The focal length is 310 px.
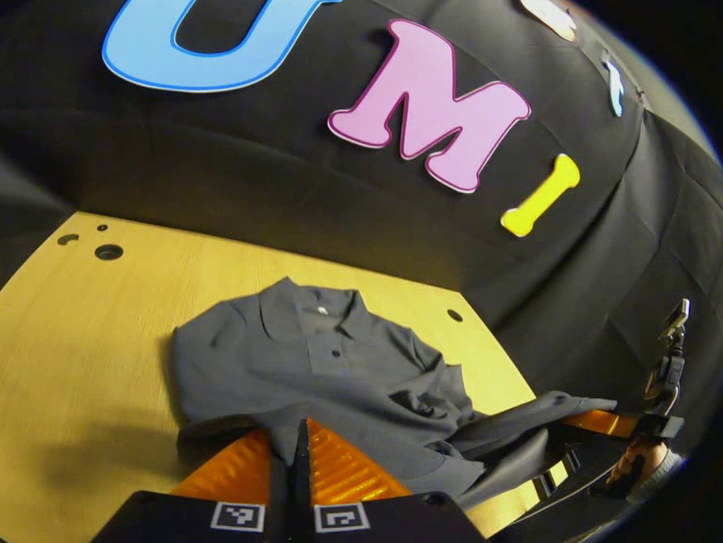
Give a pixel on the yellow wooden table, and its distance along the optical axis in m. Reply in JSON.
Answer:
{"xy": [66, 371], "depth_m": 0.205}

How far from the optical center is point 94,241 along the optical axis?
40.3 centimetres

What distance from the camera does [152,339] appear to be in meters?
0.32

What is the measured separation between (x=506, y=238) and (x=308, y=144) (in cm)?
59.5

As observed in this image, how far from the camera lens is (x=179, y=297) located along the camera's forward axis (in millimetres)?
409

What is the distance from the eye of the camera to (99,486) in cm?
12.8

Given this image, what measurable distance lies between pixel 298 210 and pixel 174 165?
26.0 cm

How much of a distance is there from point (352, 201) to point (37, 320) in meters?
0.60

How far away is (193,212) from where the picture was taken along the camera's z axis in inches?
20.51

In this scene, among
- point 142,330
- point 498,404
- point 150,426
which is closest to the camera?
point 150,426

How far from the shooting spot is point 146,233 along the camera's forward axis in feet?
1.64

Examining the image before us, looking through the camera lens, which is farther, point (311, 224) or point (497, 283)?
point (497, 283)

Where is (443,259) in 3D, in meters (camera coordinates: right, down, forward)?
(0.220, -0.037, 0.786)

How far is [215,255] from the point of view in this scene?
54.6 centimetres

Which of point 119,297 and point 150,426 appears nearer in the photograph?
point 150,426

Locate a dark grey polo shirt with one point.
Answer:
(331,375)

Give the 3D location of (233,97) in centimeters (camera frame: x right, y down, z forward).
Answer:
(-17.3, -30.9, 36.4)

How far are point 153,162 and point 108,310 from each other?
0.30 meters

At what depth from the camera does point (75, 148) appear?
0.30 meters
